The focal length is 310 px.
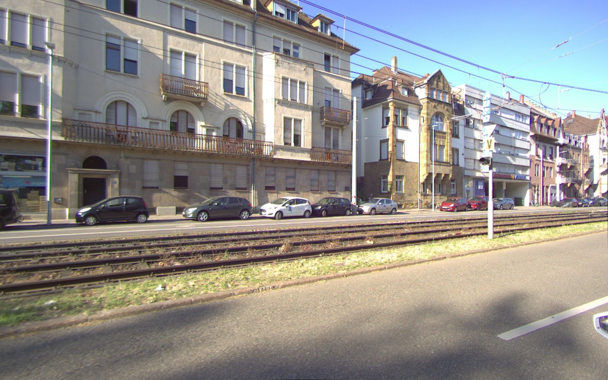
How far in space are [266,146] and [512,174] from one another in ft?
143

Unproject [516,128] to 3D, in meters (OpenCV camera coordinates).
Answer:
(34.74, -10.17, 51.51)

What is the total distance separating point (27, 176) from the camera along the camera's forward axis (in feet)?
59.7

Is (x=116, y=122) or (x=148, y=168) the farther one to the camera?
(x=148, y=168)

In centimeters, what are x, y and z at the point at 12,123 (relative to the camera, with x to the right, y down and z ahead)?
(-1590, -359, 1690)

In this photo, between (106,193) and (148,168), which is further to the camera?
(148,168)

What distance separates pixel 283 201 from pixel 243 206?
112 inches

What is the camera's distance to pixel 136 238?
31.6 feet

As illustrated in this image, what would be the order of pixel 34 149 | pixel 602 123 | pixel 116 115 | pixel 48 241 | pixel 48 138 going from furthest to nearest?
pixel 602 123 > pixel 116 115 > pixel 34 149 > pixel 48 138 > pixel 48 241

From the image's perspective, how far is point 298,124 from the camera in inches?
1071

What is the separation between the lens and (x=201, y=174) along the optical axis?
23068mm

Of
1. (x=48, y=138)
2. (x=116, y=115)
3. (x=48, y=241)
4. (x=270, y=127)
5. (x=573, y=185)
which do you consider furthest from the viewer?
(x=573, y=185)

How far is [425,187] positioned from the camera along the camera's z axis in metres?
37.8

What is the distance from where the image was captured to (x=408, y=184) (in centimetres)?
3613

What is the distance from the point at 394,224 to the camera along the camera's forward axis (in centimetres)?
1412

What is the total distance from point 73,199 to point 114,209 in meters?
4.36

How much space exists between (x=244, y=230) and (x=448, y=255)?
23.5 ft

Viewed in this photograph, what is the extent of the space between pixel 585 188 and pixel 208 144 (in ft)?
292

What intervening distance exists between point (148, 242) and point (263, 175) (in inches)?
663

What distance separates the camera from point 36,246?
839cm

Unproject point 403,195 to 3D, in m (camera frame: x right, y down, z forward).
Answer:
(11.15, 0.41, 35.71)

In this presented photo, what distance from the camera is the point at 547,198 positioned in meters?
58.5

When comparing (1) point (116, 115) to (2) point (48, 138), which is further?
(1) point (116, 115)
